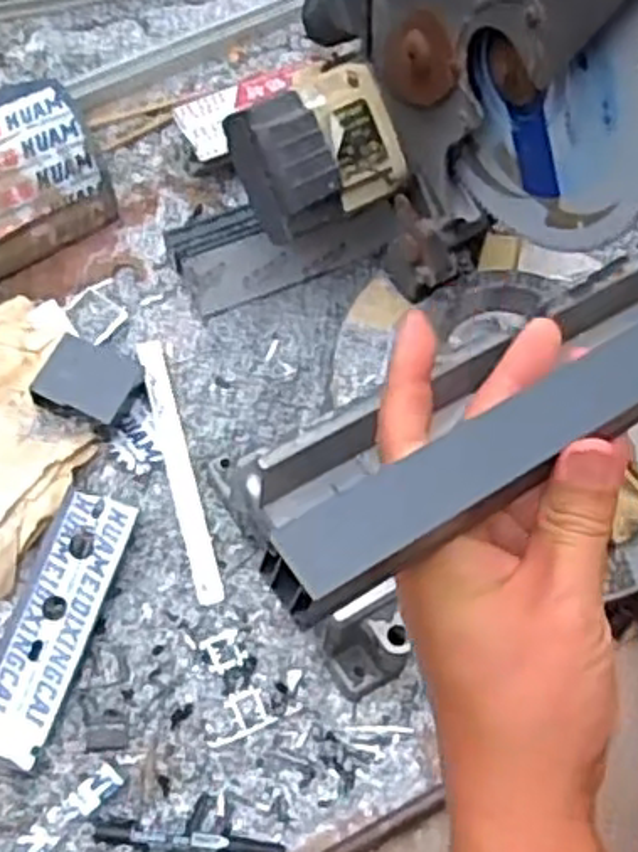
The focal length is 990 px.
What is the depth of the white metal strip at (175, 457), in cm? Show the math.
Endpoints: (145, 342), (212, 605)
Physical size ~ 22.7 cm
Size in pixels = sqrt((212 - 145)**2 + (605 - 342)**2) = 271 px
Depth = focal length * physical size / size in pixels = 990 * 22.7 / 271 = 82.9 cm
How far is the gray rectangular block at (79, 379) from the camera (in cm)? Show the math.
Endpoints: (44, 364), (135, 399)
Physical size ~ 8.2 cm
Size in pixels = sqrt((135 - 44)**2 + (399 - 364)**2) = 97 px
Depth = focal length * physical size / size in pixels = 990 * 8.2 / 97 = 83.7 cm
